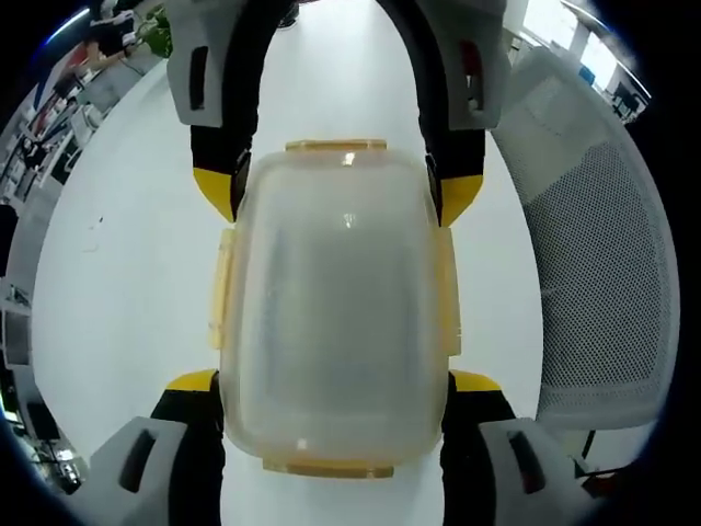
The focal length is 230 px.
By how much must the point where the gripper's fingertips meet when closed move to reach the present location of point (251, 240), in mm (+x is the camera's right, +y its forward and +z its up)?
(-60, 24, 67)

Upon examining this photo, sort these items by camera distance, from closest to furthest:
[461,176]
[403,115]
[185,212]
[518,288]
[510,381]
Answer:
[461,176] < [510,381] < [518,288] < [185,212] < [403,115]

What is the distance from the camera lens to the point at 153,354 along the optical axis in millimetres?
162

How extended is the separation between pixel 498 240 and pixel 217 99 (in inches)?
9.25

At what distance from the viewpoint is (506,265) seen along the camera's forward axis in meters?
0.178

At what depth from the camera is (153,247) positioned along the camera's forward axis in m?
0.196

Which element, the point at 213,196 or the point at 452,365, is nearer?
the point at 213,196

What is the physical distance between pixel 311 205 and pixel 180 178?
20.3cm

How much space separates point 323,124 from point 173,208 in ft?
0.652

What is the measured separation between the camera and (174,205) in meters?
0.210

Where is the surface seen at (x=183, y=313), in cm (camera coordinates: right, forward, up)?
(-14.7, 17.4, -4.5)

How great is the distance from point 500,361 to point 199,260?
0.932ft

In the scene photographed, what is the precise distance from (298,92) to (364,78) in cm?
10.3

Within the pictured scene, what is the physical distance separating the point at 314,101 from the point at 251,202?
196 millimetres

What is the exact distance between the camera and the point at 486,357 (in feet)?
0.510

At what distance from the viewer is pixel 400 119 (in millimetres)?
234

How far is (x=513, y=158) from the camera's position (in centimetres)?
22.8

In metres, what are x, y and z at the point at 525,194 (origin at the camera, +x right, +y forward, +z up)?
(0.229, 0.216, 0.089)

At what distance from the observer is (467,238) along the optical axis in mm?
187

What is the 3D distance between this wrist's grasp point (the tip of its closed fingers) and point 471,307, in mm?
118

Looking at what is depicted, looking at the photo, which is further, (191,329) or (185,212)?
(185,212)

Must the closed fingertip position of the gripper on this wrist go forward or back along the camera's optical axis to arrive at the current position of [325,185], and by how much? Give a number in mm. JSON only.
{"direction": "forward", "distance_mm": 37}

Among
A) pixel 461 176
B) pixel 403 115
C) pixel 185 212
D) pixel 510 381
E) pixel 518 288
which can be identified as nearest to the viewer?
pixel 461 176

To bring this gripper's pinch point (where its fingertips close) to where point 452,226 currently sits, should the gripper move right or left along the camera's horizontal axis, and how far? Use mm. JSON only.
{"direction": "right", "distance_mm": 101}

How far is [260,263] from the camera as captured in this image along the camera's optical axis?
0.146 m

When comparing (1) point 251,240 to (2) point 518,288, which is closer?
(1) point 251,240

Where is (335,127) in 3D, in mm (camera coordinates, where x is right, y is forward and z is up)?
(-9, 230, 156)
